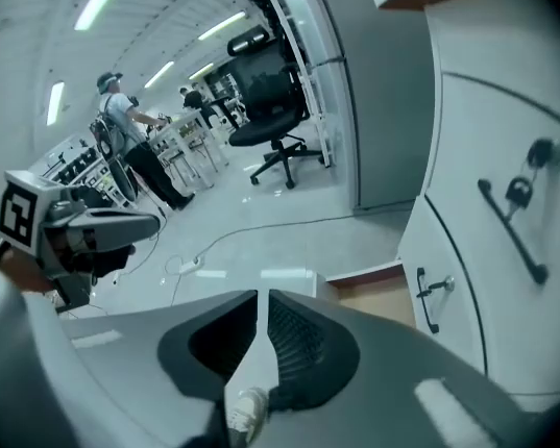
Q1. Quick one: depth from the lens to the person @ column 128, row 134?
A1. I'd estimate 34.5 in.

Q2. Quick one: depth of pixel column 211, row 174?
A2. I'd estimate 75.1 in.

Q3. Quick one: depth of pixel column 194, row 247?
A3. I'd estimate 41.1 in.

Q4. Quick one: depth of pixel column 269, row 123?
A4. I'd estimate 35.6 in.

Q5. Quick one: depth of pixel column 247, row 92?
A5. I'd estimate 40.0 in.

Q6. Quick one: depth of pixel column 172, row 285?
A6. I'd estimate 34.0 in.

